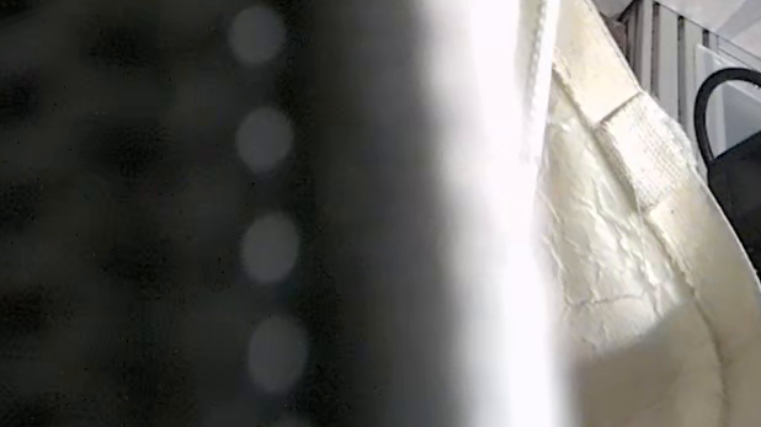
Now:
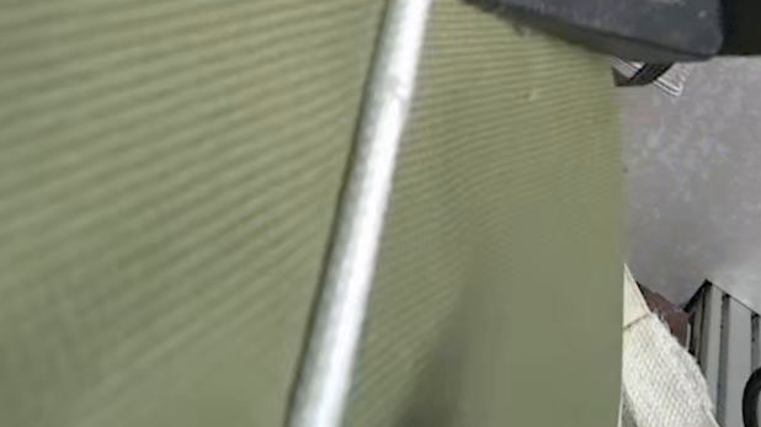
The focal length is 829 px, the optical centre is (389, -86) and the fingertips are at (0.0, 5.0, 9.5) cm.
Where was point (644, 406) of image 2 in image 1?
[638, 176]
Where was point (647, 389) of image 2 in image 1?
[641, 158]
